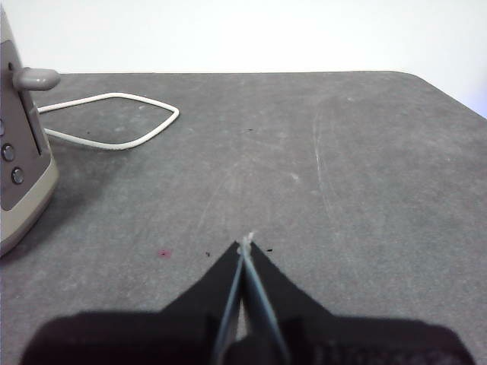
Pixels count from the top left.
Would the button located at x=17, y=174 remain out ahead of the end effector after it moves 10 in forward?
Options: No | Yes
No
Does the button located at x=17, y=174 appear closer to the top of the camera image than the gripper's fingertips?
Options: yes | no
yes
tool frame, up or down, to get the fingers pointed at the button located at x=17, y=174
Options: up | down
down
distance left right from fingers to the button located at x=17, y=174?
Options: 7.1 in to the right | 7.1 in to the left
7.1 in to the left
